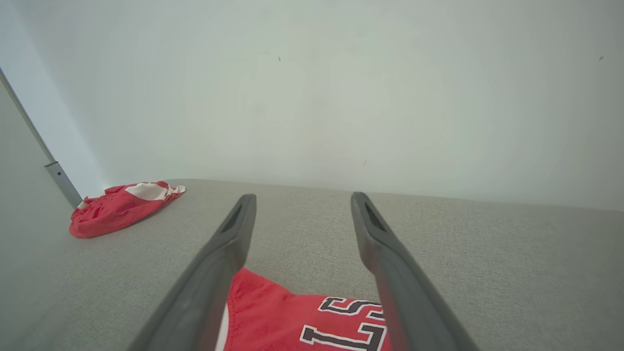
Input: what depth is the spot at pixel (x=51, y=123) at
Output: 84.0cm
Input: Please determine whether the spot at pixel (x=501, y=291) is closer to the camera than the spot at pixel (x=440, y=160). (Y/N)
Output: Y
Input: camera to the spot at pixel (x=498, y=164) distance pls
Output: 47.4cm
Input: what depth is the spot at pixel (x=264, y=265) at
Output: 30.3cm
